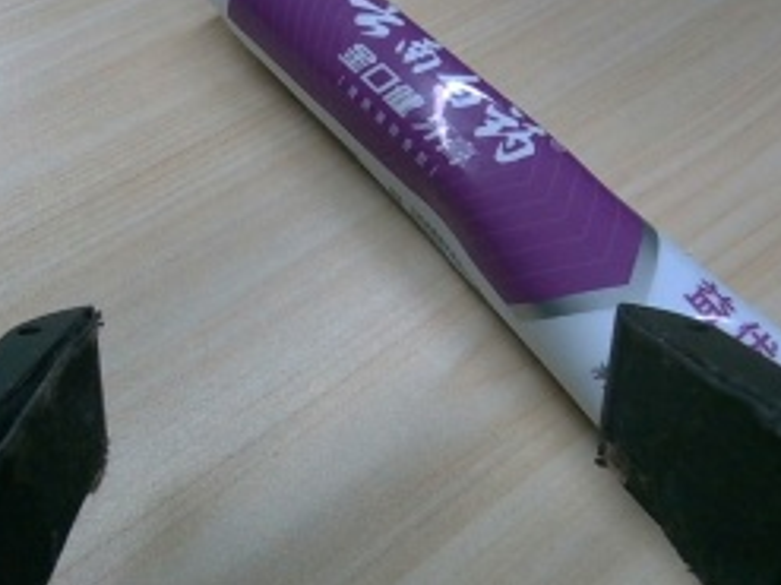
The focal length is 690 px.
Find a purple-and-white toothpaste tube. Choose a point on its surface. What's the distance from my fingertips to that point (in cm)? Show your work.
Where the fingertips would meet: pixel (359, 339), depth ≈ 11.4 cm
Purple-and-white toothpaste tube: pixel (450, 137), depth ≈ 13.6 cm
Ahead = object depth - fingertip depth = 13.6 - 11.4 = 2.2 cm
Right of the fingertips ≈ 2.0 cm
Down from the fingertips ≈ -3.9 cm
Straight-line distance = √(ahead² + right² + down²) = √(2.2² + 2.0² + (-3.9)²) = 4.9 cm
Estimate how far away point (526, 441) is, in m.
0.13
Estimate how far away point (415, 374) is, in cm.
14.0
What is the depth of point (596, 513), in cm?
12.7
